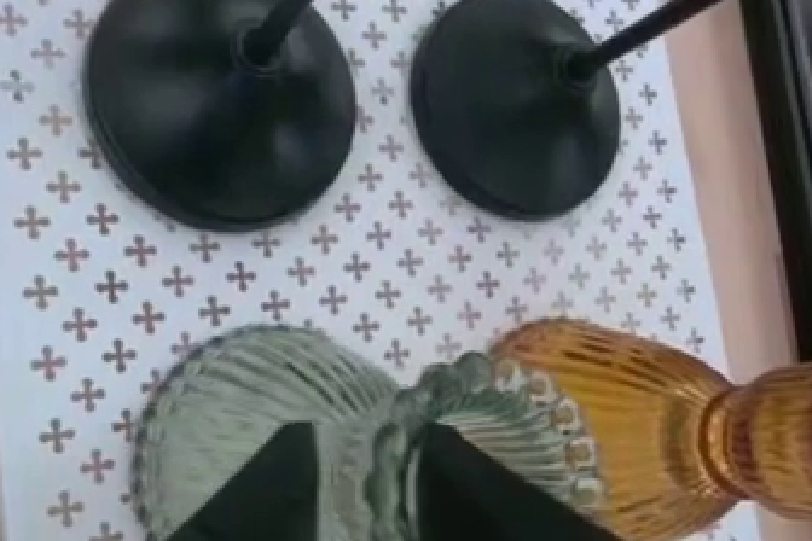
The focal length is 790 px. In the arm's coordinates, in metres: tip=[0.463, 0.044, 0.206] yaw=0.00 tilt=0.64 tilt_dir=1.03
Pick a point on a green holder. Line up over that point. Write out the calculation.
Green holder: pixel (240, 409)
Where the gripper would land: (126, 461)
Gap right in the picture ≈ 0.004 m
Gap up in the picture ≈ 0.011 m
Picture right, in the arm's axes = (cos(yaw), sin(yaw)) = (cos(0.00), sin(0.00)) = (1.000, 0.000)
Picture up, in the arm's axes = (-sin(yaw), cos(yaw)) = (0.000, 1.000)
Move = gap right × picture right + gap up × picture up = 0.004 × (1.000, 0.000) + 0.011 × (0.000, 1.000) = (0.004, 0.011) m
New position = tip + move = (0.463, 0.044) + (0.004, 0.011) = (0.467, 0.055) m
Length of the move = √(0.004² + 0.011²) = 0.012 m
Lined up before moving (within 0.02 m)? 0.012 < 0.02, so yes
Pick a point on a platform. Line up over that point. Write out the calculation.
Platform: pixel (3, 175)
Where the gripper would land: (126, 461)
Gap right in the picture ≈ -0.050 m
Gap up in the picture ≈ 0.063 m
Picture right, in the arm's axes = (cos(yaw), sin(yaw)) = (cos(0.00), sin(0.00)) = (1.000, 0.000)
Picture up, in the arm's axes = (-sin(yaw), cos(yaw)) = (0.000, 1.000)
Move = gap right × picture right + gap up × picture up = -0.050 × (1.000, 0.000) + 0.063 × (0.000, 1.000) = (-0.050, 0.063) m
New position = tip + move = (0.463, 0.044) + (-0.050, 0.063) = (0.413, 0.107) m
Length of the move = √((-0.050)² + 0.063²) = 0.080 m
Lined up before moving (within 0.02 m)? 0.080 ≥ 0.02, so no
